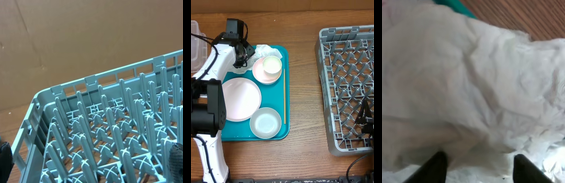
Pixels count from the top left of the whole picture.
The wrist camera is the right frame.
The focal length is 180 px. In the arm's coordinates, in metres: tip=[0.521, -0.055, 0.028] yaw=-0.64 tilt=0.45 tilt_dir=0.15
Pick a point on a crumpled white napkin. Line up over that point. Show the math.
Crumpled white napkin: at (468, 81)
Spot straight below the gripper: (473, 153)
Offset right in the image ≈ -0.002 m
Offset up in the image ≈ 0.042 m
Image right, in the arm's axes = (cos(yaw), sin(yaw)) = (cos(-0.64), sin(-0.64)) = (0.802, -0.597)
Image up, in the arm's axes = (-sin(yaw), cos(yaw)) = (0.597, 0.802)
Move = offset right × image right + offset up × image up = -0.002 × (0.802, -0.597) + 0.042 × (0.597, 0.802) = (0.023, 0.035) m
Target = tip + move = (0.521, -0.055) + (0.023, 0.035) = (0.544, -0.020) m
Length of the move = √(0.023² + 0.035²) = 0.042 m
Lined up to begin with (within 0.02 m)? 0.042 ≥ 0.02, so no
